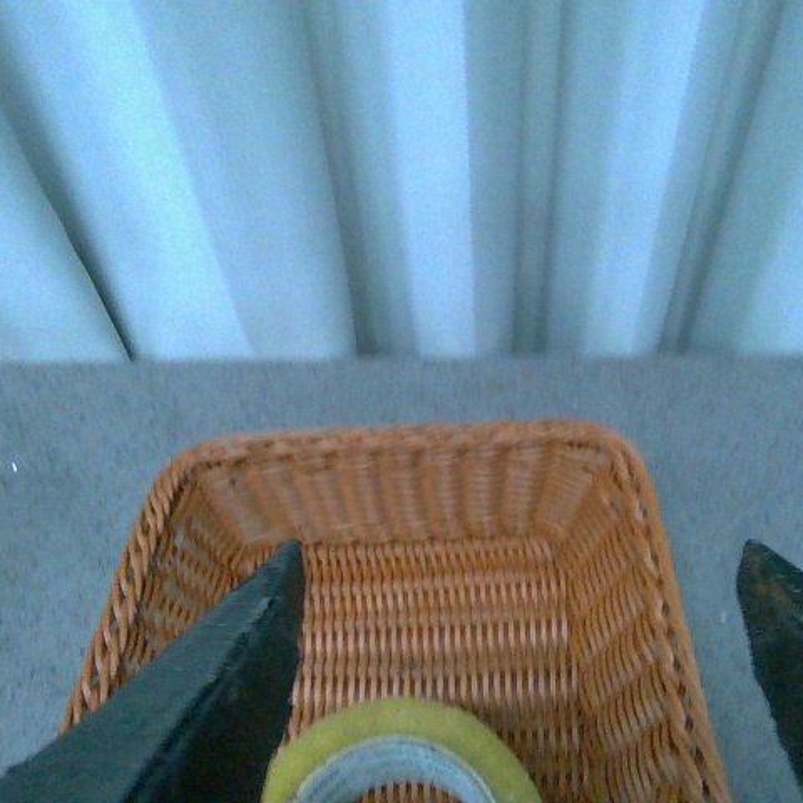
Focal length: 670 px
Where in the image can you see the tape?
<397, 743>

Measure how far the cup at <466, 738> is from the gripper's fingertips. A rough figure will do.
Cup not visible.

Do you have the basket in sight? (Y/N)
Y.

